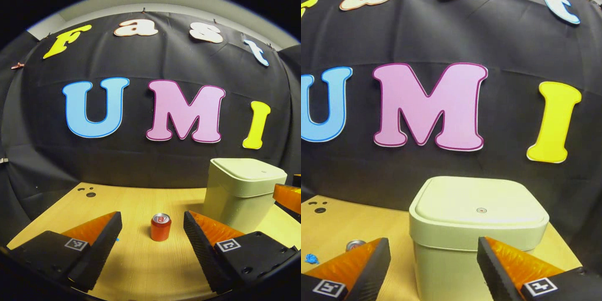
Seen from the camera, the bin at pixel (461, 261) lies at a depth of 0.221 m.
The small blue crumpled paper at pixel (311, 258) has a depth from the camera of 0.341 m.
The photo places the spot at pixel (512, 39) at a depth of 0.468 m.
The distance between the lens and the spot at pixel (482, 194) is 0.306 m.
